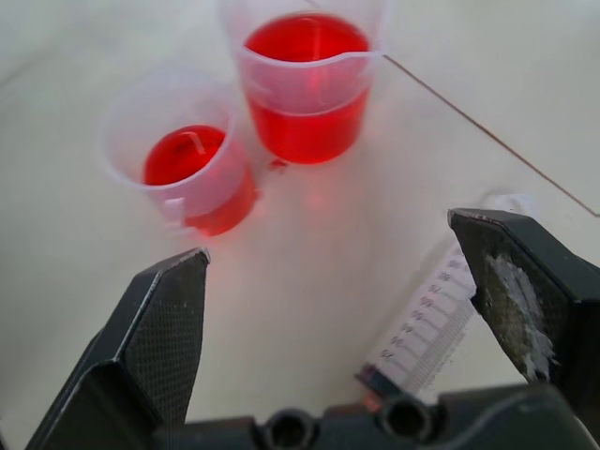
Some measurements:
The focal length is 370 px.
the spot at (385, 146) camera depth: 27.7 cm
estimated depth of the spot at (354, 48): 23.0 cm
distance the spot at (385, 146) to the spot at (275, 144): 8.5 cm
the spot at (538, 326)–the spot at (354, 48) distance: 20.9 cm
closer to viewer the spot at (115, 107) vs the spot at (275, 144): The spot at (115, 107)
